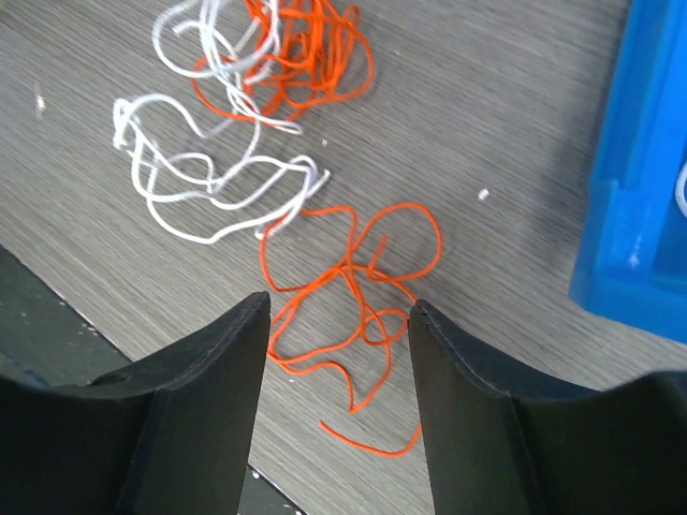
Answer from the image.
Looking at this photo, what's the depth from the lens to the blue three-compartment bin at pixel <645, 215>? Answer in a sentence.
The scene depth at the blue three-compartment bin at pixel <645, 215> is 121 mm.
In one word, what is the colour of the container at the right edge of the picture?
Blue
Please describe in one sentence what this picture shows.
Two black gripper fingers are positioned above a grey wood-grain surface on which tangled orange and white cords lie, with part of a blue container visible at the right.
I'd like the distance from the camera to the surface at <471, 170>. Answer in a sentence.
The camera is separated from the surface at <471, 170> by 188 mm.
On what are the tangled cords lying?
A grey wood-grain surface
